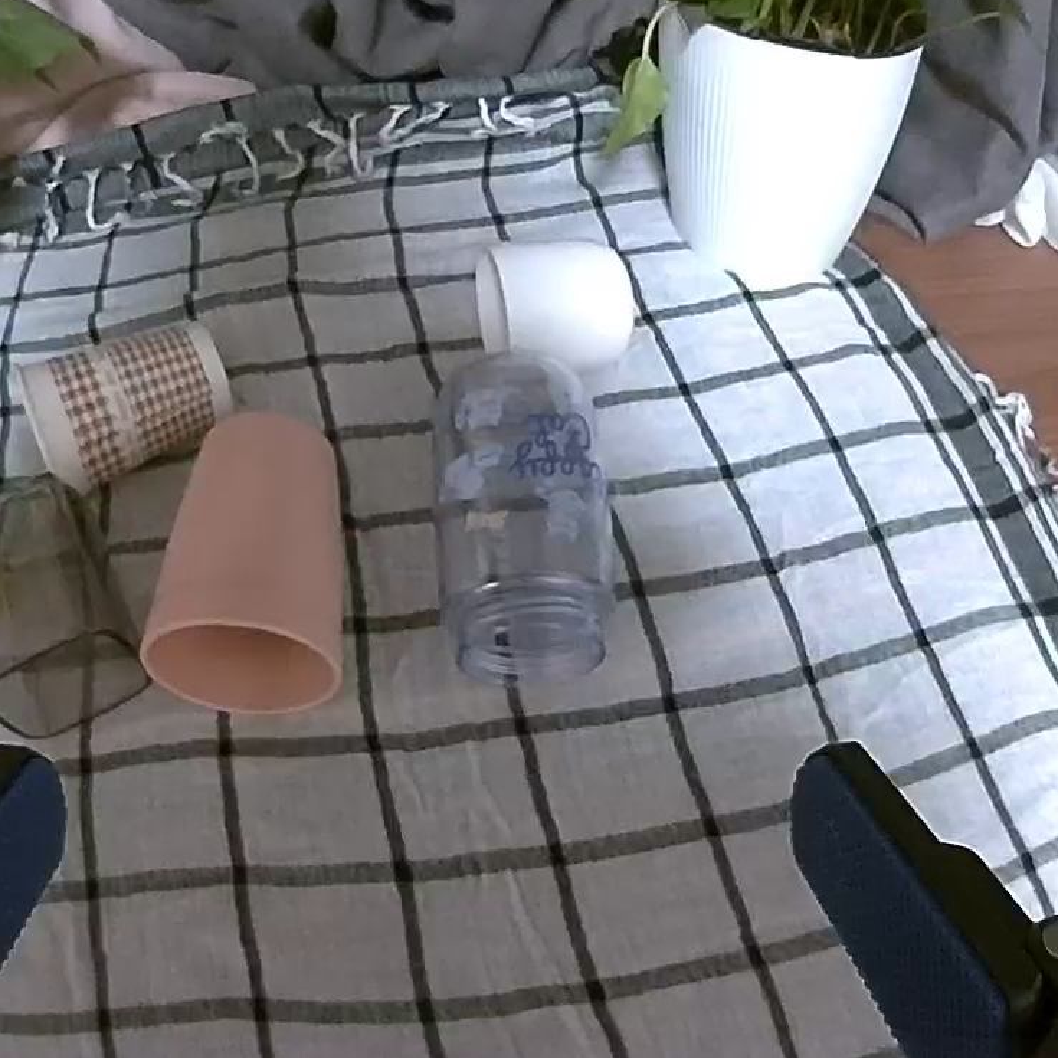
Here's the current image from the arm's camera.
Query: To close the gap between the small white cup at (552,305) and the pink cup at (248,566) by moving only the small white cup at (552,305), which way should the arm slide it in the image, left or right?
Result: left
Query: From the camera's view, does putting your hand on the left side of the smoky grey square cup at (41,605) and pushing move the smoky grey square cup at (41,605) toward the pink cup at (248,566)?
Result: yes
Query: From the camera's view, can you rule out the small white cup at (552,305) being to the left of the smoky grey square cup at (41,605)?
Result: yes
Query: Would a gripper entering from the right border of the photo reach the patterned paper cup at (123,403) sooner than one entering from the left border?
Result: no
